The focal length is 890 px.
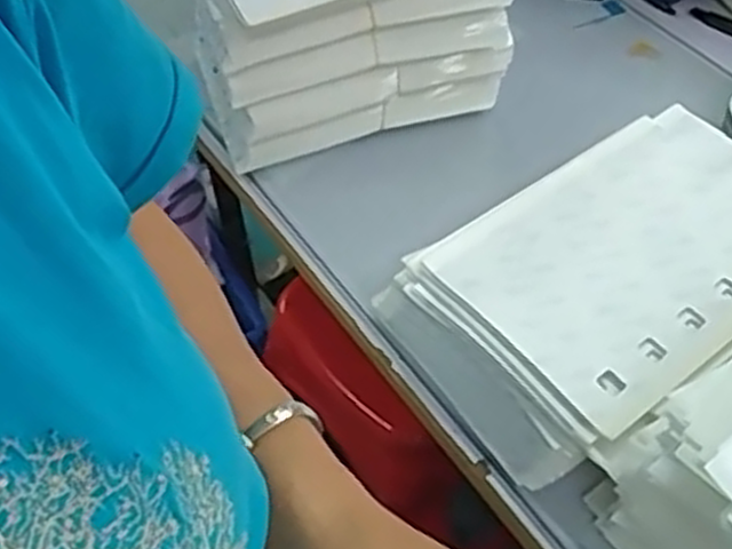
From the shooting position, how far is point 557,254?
579 millimetres

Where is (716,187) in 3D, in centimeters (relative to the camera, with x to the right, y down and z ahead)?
(24.6, -6.1, 61.6)

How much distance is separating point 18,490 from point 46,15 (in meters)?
0.14

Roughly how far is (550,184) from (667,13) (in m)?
0.28

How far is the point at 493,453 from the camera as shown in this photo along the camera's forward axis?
0.56m

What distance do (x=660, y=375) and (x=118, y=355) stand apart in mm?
372

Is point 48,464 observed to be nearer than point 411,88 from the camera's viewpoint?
Yes

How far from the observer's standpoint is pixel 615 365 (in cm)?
53.5

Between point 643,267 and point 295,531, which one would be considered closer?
point 295,531

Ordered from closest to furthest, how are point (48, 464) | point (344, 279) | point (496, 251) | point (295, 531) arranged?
point (48, 464) → point (295, 531) → point (496, 251) → point (344, 279)

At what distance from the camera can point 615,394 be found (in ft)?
1.72

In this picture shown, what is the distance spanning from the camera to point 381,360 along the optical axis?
62.3cm

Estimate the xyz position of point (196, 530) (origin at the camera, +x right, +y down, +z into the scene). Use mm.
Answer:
(-47, 71, 256)

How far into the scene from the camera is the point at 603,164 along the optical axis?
62.9cm

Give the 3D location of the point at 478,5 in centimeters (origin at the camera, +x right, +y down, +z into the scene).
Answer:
(8.3, -19.8, 64.5)

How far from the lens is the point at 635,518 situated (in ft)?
1.57

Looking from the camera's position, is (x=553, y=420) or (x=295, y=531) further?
(x=553, y=420)

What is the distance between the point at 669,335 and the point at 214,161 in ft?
1.24

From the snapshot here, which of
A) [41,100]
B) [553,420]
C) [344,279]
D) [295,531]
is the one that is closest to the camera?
[41,100]

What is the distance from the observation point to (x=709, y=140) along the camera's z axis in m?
0.64

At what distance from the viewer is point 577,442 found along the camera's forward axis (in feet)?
1.70

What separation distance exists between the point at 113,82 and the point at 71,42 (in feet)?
0.11

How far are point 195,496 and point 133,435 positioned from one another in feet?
0.09
